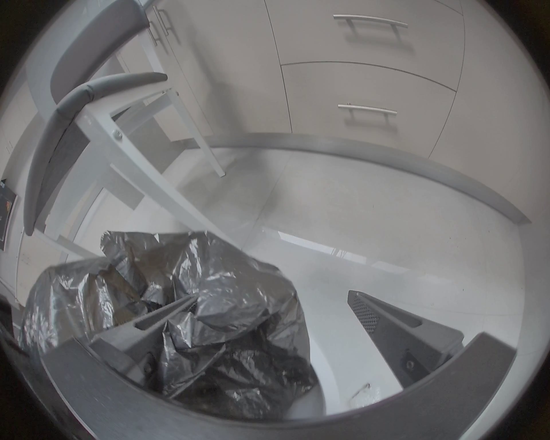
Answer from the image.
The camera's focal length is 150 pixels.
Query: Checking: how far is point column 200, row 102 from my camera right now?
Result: Around 46.3cm.
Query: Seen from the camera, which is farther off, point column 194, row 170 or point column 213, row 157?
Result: I'd go with point column 194, row 170.
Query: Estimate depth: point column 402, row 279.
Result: 27.5cm.
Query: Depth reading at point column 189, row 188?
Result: I'd estimate 61.7cm.
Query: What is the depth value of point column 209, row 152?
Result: Looks like 49.4cm.
